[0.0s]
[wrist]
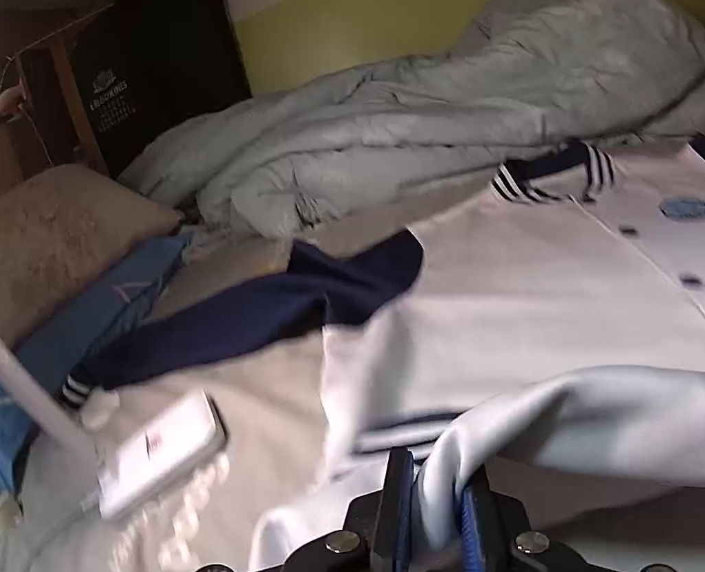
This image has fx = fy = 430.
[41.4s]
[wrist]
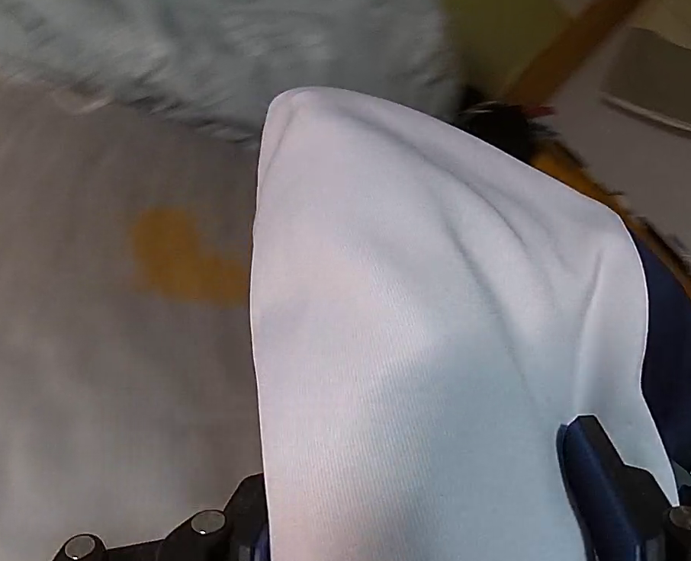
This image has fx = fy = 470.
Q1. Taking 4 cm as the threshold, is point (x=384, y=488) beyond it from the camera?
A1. Yes.

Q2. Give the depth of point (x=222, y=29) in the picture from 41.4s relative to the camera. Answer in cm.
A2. 50.5

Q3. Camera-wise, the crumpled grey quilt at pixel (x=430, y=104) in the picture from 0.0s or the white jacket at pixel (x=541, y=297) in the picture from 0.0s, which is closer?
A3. white jacket

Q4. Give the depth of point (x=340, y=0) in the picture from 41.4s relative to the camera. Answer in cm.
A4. 52.7

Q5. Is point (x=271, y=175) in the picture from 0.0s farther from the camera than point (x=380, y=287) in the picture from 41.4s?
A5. Yes.

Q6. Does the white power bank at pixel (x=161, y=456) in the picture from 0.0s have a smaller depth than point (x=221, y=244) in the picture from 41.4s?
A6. Yes.

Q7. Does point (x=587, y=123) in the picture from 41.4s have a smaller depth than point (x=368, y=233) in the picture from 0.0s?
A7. No.

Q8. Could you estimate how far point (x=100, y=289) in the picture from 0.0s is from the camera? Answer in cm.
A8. 70.4

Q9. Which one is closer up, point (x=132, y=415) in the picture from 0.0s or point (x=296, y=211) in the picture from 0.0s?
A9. point (x=132, y=415) in the picture from 0.0s

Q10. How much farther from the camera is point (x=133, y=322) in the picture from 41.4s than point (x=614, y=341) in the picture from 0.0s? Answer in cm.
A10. 8.2

